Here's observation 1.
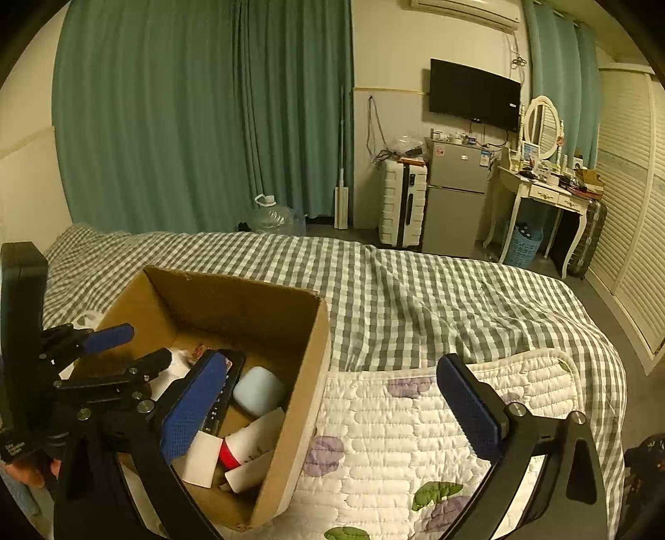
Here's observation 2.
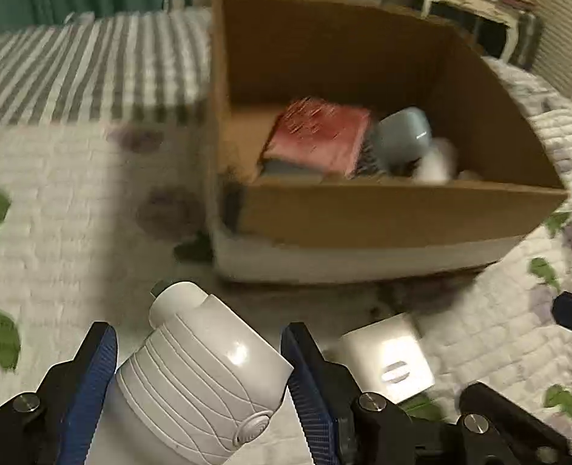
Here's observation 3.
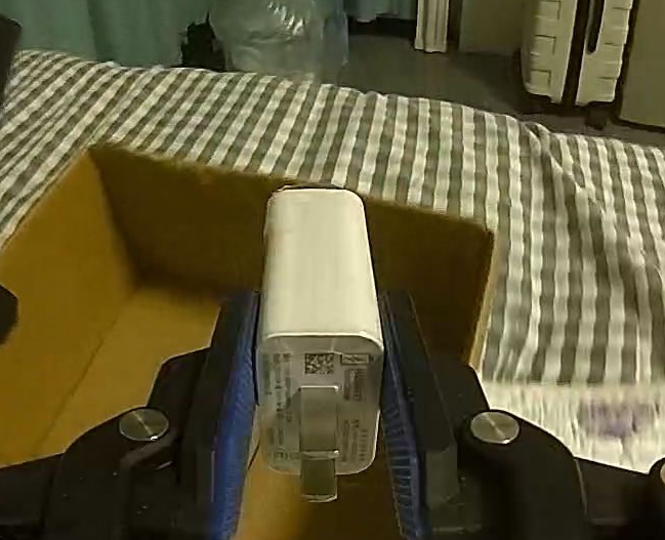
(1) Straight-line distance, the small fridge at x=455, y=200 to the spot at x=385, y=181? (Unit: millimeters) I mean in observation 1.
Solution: 465 mm
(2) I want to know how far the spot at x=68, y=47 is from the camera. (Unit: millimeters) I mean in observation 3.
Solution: 1414 mm
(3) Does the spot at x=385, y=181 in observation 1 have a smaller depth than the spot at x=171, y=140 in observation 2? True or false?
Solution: false
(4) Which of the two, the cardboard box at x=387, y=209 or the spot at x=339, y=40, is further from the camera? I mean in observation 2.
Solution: the spot at x=339, y=40
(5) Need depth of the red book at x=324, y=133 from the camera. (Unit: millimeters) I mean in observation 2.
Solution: 270 mm
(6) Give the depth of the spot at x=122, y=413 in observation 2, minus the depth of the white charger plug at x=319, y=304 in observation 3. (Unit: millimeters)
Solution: -23 mm
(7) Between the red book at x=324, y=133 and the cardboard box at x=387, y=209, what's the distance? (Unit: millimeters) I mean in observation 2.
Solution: 133 mm
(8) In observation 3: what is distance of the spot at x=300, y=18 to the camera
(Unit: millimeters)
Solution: 1462 mm
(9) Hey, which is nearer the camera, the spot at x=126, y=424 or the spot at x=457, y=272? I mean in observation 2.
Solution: the spot at x=126, y=424
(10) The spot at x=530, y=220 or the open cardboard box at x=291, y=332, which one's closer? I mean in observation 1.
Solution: the open cardboard box at x=291, y=332
